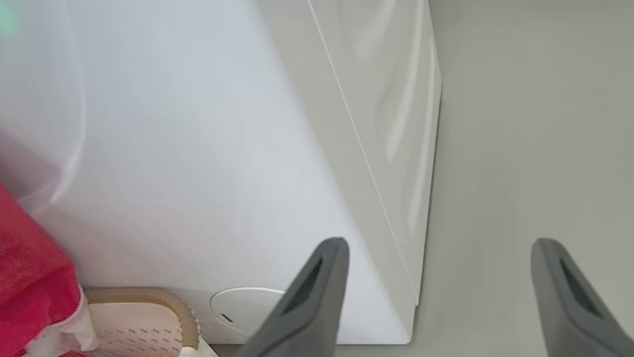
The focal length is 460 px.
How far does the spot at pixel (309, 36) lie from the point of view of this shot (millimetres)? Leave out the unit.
257
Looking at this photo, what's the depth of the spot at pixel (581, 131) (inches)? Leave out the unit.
23
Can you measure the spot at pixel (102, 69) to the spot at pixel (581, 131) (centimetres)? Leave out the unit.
56
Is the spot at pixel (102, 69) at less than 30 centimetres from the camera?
yes
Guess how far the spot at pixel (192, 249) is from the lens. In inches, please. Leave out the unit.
14
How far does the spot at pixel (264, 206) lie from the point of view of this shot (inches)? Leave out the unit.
12
